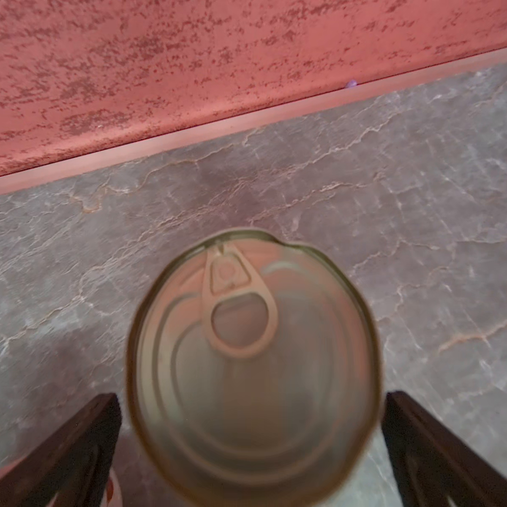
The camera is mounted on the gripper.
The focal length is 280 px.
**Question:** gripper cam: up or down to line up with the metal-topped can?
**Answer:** Up

